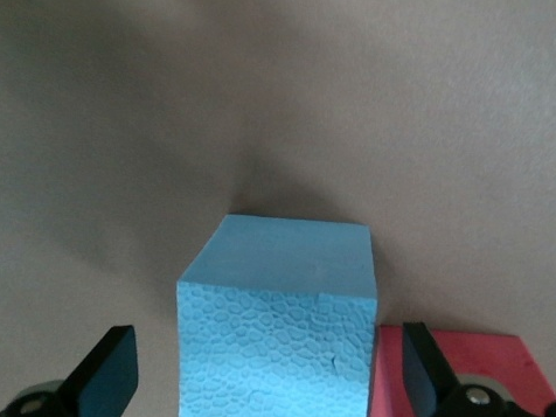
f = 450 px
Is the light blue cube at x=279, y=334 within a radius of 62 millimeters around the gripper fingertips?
yes
